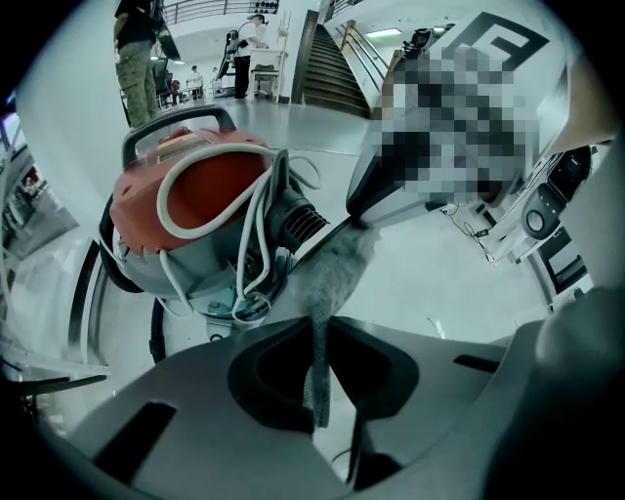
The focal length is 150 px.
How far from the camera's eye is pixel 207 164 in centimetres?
9.1

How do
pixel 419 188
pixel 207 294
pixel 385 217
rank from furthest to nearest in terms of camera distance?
pixel 207 294 > pixel 385 217 > pixel 419 188

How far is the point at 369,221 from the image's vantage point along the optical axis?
12.1cm

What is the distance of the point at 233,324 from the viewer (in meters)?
0.305

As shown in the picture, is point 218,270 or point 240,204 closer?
point 240,204

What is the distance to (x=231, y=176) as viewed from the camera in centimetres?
11.2

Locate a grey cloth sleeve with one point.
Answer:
(336, 273)

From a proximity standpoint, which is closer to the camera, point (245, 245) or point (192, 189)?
point (192, 189)

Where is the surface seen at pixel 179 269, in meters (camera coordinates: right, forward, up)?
(-0.139, 0.118, -0.023)

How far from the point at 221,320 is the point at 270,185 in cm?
34.8

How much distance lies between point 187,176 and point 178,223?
1.53 inches

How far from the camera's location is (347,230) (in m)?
0.128

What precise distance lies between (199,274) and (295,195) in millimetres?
138

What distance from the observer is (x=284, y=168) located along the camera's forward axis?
0.131 m

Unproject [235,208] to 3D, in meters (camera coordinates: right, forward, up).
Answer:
(-0.068, 0.116, 0.033)

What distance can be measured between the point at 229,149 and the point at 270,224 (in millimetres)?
75

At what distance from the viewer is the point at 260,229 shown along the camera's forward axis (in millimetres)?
137

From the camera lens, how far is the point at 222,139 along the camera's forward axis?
5.06 inches
